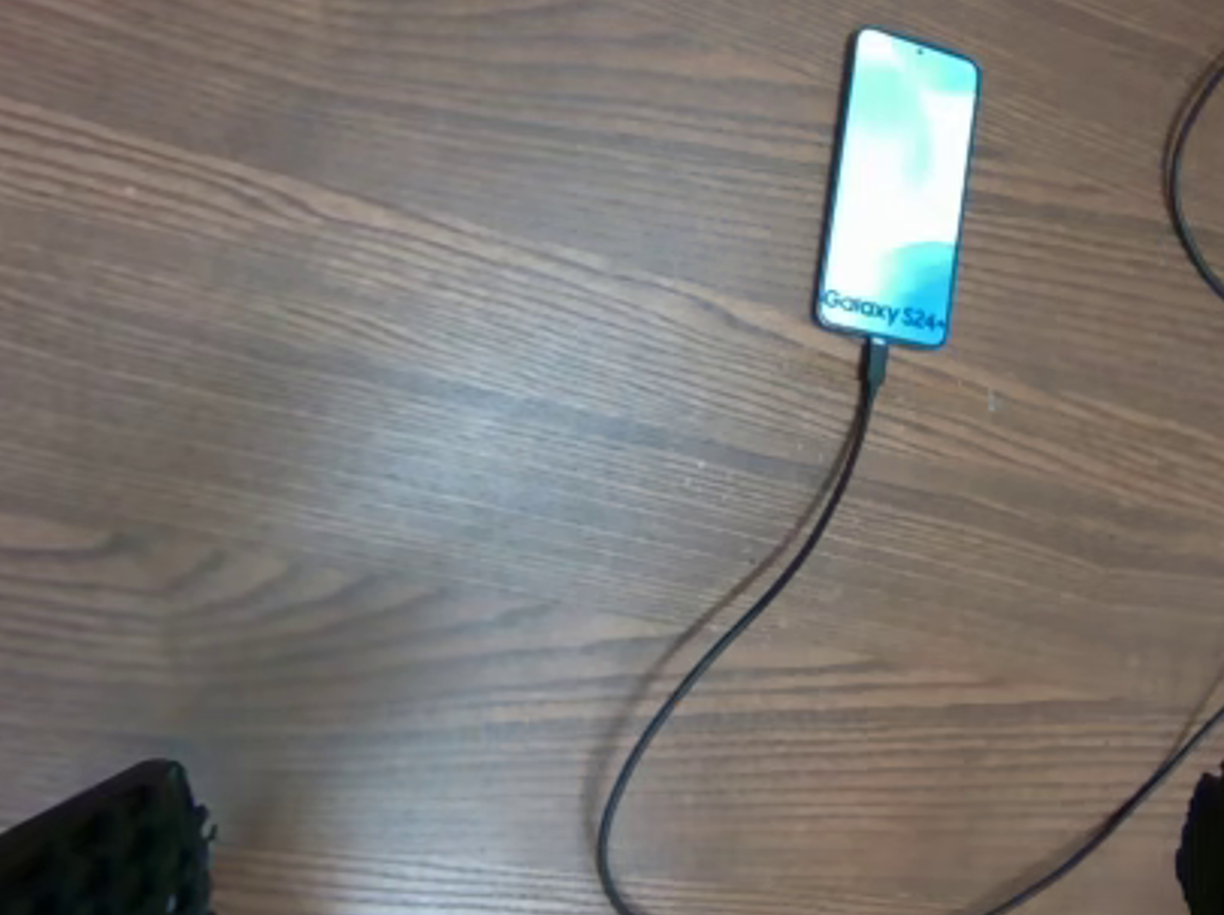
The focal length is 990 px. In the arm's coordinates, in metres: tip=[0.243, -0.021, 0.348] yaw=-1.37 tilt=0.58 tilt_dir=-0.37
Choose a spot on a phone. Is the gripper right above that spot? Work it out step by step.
Phone: at (887, 288)
Going straight down, the gripper lands at: (397, 564)
Error right in the picture ~ 0.236 m
Error up in the picture ~ 0.138 m
Picture right, in the arm's axes = (cos(yaw), sin(yaw)) = (cos(-1.37), sin(-1.37)) = (0.199, -0.980)
Picture up, in the arm's axes = (-sin(yaw), cos(yaw)) = (0.980, 0.199)
Move = error right * picture right + error up * picture up = 0.236 * (0.199, -0.980) + 0.138 * (0.980, 0.199) = (0.182, -0.204) m
Goal = tip + move = (0.243, -0.021) + (0.182, -0.204) = (0.425, -0.225) m
Length of the move = sqrt(0.182**2 + (-0.204)**2) = 0.273 m
Lined up (within 0.02 m)? 0.273 >= 0.02, so no
